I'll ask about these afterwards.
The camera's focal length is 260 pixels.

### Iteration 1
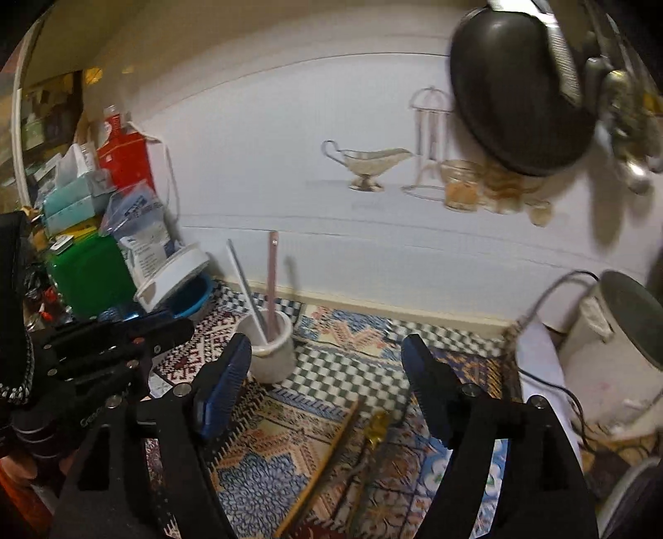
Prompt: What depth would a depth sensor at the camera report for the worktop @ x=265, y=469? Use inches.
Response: around 10.1 inches

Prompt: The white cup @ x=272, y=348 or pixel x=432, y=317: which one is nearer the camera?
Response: the white cup @ x=272, y=348

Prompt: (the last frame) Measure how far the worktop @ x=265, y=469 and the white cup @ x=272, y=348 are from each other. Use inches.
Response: around 6.8 inches

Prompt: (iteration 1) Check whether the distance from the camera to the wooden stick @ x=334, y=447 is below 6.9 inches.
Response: no


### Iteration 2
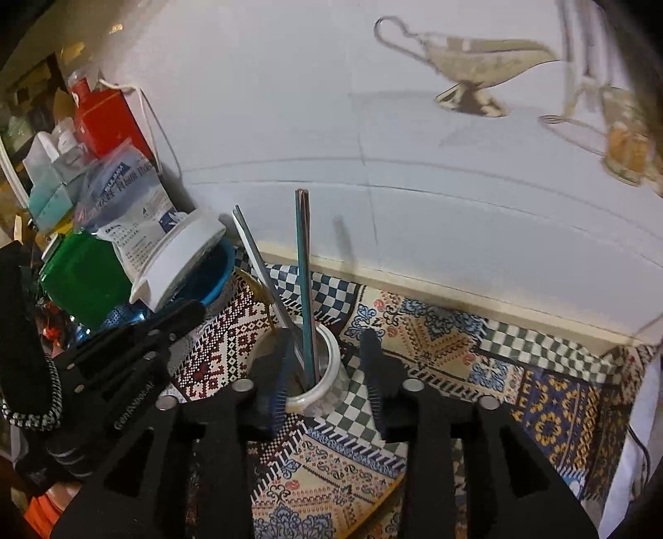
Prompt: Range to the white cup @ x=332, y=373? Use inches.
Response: around 8.3 inches

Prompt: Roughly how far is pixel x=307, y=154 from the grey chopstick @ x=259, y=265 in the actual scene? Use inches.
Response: around 4.9 inches

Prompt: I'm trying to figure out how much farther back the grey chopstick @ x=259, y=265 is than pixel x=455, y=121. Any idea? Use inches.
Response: around 3.4 inches


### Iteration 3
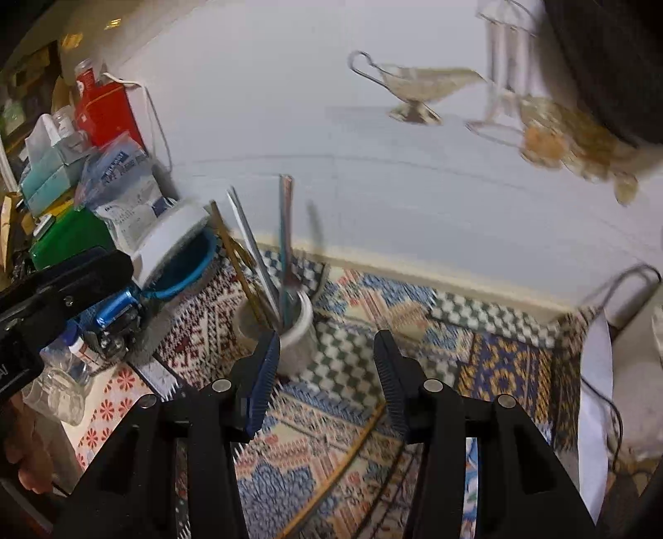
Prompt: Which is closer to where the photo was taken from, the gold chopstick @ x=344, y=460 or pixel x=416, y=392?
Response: pixel x=416, y=392

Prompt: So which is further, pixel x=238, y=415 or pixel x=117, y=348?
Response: pixel x=117, y=348

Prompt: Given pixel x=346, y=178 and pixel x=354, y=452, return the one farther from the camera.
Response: pixel x=346, y=178

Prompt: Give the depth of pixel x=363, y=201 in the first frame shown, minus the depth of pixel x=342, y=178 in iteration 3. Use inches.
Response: 2.8 inches

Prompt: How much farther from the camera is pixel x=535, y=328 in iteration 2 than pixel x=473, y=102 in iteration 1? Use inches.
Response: 1.3 inches

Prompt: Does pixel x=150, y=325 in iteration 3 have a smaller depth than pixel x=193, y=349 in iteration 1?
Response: yes

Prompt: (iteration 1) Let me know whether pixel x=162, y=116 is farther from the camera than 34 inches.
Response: no

